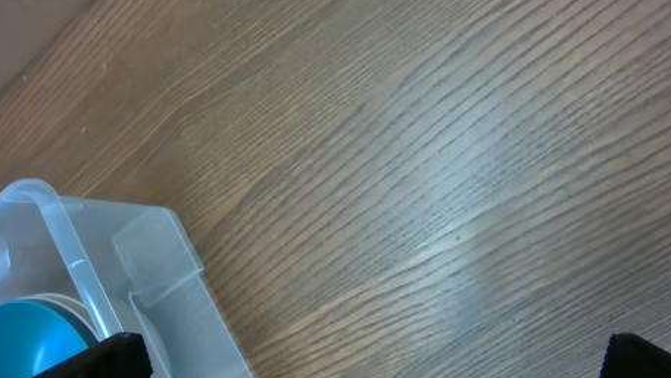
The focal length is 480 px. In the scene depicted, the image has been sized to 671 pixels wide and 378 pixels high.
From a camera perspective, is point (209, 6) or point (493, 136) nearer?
point (493, 136)

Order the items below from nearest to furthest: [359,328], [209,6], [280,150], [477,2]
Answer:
[477,2], [359,328], [280,150], [209,6]

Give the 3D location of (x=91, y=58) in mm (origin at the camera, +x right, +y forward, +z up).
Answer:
(-241, 488, 130)

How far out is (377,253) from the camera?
0.38m

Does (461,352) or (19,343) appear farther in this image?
(19,343)

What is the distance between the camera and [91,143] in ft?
1.60

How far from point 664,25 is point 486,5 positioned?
0.395 feet

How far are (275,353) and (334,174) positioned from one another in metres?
0.16

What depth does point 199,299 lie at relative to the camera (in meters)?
0.43

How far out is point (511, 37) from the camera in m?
0.34

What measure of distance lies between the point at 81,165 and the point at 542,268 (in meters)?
0.44

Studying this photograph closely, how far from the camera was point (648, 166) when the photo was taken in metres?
0.31

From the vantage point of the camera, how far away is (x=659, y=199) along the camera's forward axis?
0.30 metres

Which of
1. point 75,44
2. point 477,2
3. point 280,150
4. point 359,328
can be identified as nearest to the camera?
point 477,2

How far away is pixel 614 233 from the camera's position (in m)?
0.32

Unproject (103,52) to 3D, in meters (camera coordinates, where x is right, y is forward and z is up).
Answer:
(-0.227, 0.482, 0.135)

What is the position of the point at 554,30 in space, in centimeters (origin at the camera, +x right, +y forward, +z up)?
(15.7, 33.0, 11.4)

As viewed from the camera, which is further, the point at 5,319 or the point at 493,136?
the point at 5,319

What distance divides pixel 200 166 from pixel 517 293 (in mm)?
288

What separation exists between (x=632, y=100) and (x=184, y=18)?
1.244ft

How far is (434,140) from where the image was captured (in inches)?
14.22

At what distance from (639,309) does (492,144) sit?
0.15m

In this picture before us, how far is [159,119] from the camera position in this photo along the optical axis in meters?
0.46
